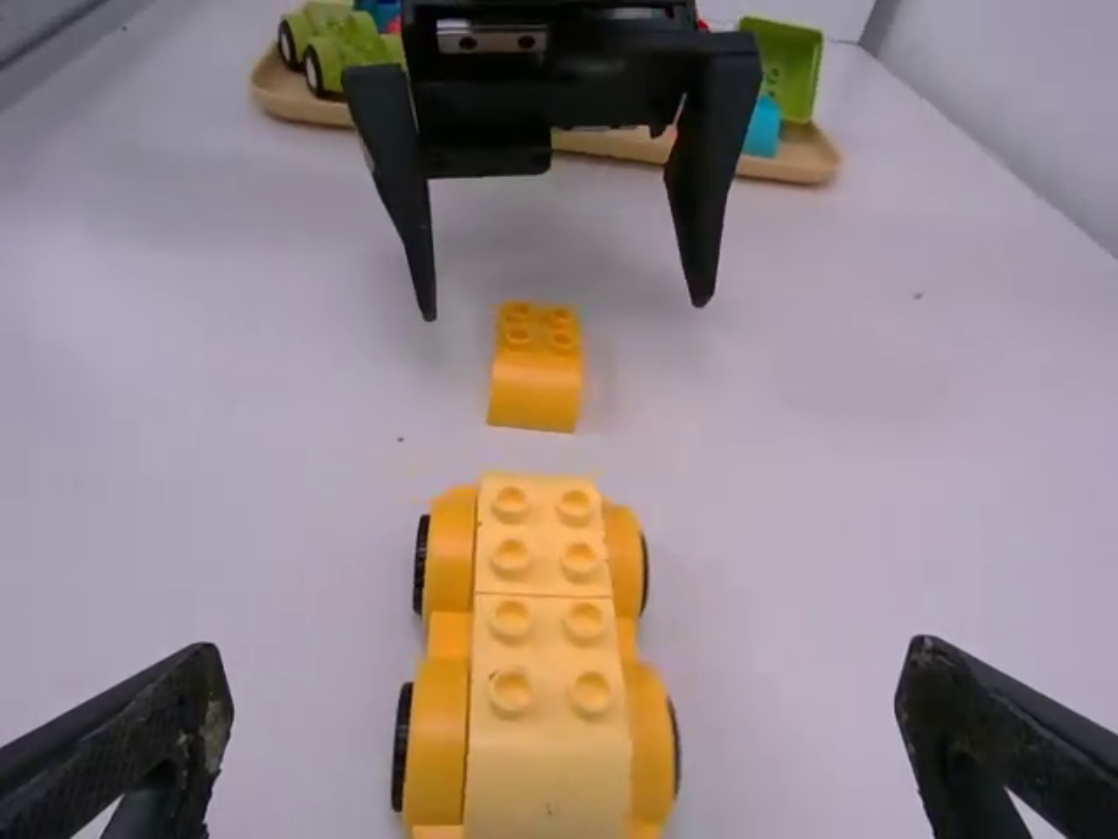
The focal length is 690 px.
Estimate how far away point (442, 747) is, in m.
0.14
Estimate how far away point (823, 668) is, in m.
0.20
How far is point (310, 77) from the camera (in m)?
0.41
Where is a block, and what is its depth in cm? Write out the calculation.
Pixel: (537, 359)
Endpoints: (492, 362), (583, 371)
Size in the image = sqrt((583 - 492)**2 + (371 - 362)**2) = 91 px
Actual size ~ 3.2 cm
Distance from the camera = focal length * actual size / size in the image = 690 * 3.2 / 91 = 24.3 cm
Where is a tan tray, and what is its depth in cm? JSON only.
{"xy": [809, 158], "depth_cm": 46.2}
